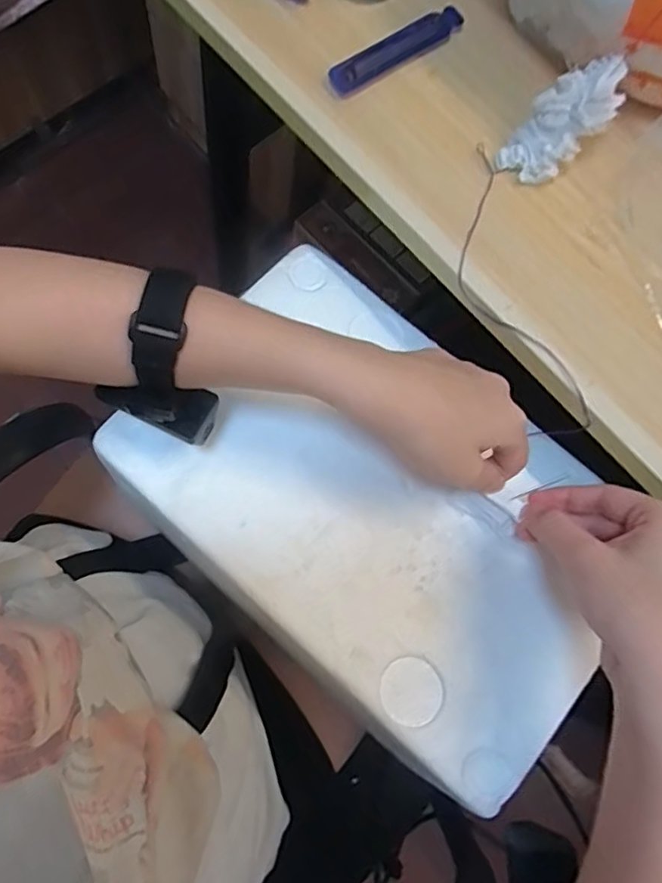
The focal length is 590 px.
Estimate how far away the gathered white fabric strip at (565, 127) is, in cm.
35.8
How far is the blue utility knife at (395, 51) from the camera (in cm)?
39.2
